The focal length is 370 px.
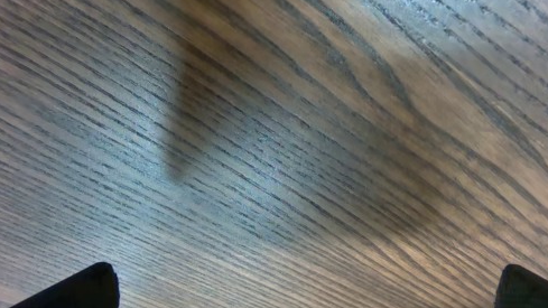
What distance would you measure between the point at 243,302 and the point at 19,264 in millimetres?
86

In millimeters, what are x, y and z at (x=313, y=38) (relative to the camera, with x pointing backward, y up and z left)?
(-89, 28, -10)

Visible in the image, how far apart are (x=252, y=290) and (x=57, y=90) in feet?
0.32

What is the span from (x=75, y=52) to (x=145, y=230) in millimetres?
62

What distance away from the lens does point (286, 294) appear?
0.14 metres

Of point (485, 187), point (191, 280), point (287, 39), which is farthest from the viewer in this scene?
point (191, 280)

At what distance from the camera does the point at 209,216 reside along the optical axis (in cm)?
12.4

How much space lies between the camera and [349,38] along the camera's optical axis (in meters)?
0.09

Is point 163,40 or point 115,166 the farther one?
point 115,166

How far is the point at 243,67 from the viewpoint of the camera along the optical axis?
0.10 m

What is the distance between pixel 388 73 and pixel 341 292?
91 mm

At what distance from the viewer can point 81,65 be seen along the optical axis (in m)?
0.10

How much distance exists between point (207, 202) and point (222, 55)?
0.05m

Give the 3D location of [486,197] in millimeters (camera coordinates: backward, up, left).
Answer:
(-112, -14, -69)

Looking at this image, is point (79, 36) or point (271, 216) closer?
point (79, 36)

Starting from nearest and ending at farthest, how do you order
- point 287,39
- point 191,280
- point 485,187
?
point 287,39, point 485,187, point 191,280

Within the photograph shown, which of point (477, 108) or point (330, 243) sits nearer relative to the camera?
point (477, 108)

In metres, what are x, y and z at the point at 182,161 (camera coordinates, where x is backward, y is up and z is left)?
(-0.112, -0.002, 0.027)

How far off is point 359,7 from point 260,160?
0.05 meters

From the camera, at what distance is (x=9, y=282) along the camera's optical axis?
15.0cm

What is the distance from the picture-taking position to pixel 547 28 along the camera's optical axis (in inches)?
3.27

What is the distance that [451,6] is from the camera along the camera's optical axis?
8.2 cm

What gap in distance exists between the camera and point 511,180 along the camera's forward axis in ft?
0.35
